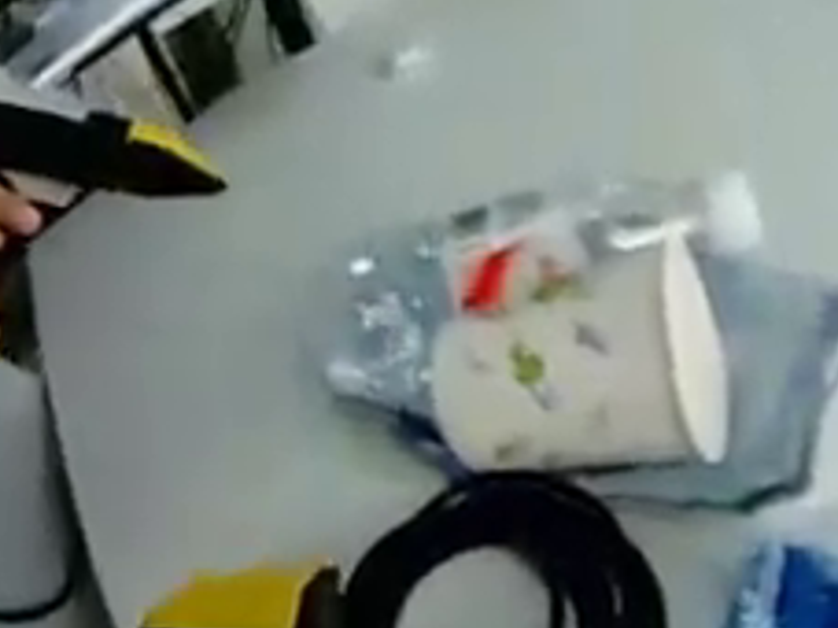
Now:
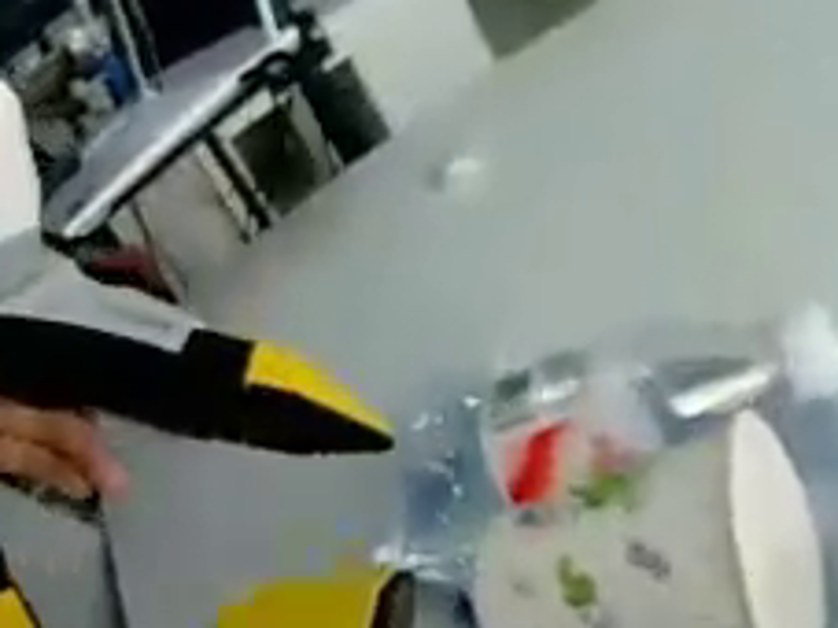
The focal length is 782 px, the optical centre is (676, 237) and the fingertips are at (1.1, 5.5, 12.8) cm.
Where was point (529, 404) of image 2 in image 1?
[485, 232]
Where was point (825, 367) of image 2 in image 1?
[740, 223]
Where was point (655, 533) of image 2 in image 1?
[599, 319]
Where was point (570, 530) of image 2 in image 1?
[524, 319]
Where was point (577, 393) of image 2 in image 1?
[527, 227]
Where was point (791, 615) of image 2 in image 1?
[706, 408]
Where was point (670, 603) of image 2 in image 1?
[606, 385]
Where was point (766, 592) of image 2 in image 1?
[687, 375]
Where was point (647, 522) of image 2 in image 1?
[594, 314]
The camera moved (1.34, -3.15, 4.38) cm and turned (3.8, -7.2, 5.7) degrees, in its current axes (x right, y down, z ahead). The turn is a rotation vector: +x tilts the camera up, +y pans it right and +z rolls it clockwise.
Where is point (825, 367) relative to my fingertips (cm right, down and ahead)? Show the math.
Match in image 1: (740, 223)
Lens distortion: small
Without the rotation = (740, 223) rotated by (-3.8, 7.2, -5.7) degrees = (841, 264)
Disparity in y = 264 - 367 = -103 px
Pixels from centre = 264 - 237 = 27 px
Depth = (focal length * move down - pixels from centre * move ahead) / disparity = (782 * (-3.15) - 27 * 4.38) / (-103) = (-2463.3 - 118.26) / (-103) = -2581.56 / (-103) = 25.1 cm
Right of the camera = (x - centre x) * depth / focal length = (825 - 676) * 25.1 / 782 = 4.8 cm
Down from the camera = (y - centre y) * depth / focal length = (367 - 237) * 25.1 / 782 = 4.2 cm
Offset = (right, down, depth) - fingertips = (4.8, 4.2, 25.1) - (1.1, 5.5, 12.8) = (3.7, -1.3, 12.3) cm
If I closed now, would that point be between the fingertips? no
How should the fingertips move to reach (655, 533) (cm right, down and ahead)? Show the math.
Match in image 1: (599, 319)
Lens distortion: too large to triangulate
Depth by eye ≈ 17.5 cm
Right of the camera ≈ -0.5 cm
Down from the camera ≈ 7.0 cm
Offset = (right, down, depth) - fingertips = (-0.5, 7.0, 17.5) - (1.1, 5.5, 12.8) = (-1.6, 1.5, 4.7) cm
If I closed now, would that point be between the fingertips? no
